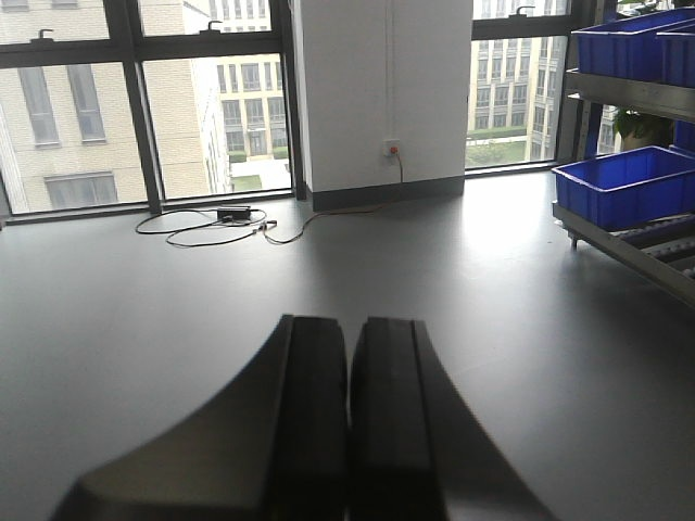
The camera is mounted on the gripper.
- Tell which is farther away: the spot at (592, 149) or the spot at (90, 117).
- The spot at (90, 117).
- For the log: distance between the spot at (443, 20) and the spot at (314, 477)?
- 290 centimetres.
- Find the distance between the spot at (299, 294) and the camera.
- 203 centimetres.
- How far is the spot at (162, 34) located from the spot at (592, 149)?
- 214 centimetres.
